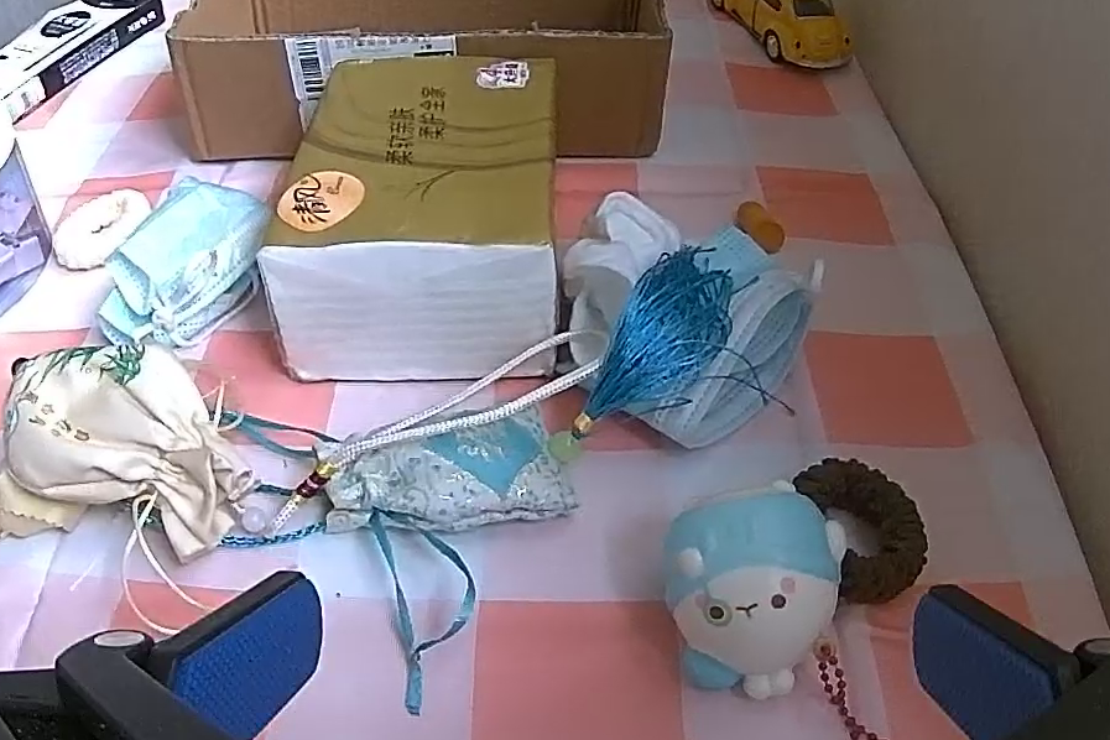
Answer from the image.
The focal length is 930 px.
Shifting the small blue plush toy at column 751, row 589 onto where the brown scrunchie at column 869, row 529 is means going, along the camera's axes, 2 inches right, 0 inches up and 2 inches forward.
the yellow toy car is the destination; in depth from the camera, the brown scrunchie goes farther
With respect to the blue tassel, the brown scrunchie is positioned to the right in the frame.
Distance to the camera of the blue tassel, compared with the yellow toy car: closer.
